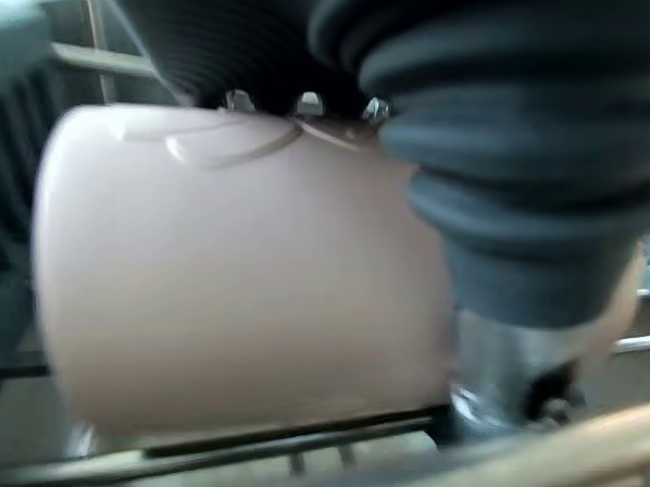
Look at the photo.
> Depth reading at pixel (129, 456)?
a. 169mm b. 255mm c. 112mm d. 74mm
c.
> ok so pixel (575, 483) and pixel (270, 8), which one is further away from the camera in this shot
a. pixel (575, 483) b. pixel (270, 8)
a.
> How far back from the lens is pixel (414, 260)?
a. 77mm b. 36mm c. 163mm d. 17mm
a.
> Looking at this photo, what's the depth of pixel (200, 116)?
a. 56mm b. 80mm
b.
